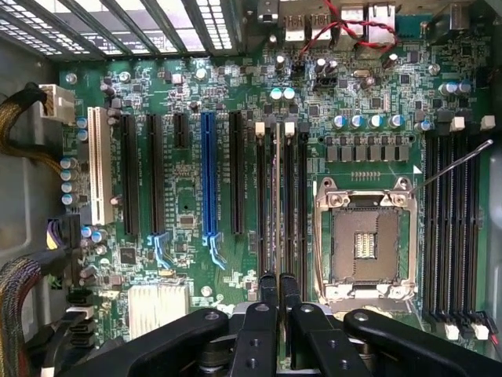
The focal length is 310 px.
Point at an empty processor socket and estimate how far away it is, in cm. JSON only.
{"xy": [365, 236], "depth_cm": 23.1}
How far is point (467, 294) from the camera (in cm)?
22.8
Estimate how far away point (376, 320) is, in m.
0.10
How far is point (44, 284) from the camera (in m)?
0.23
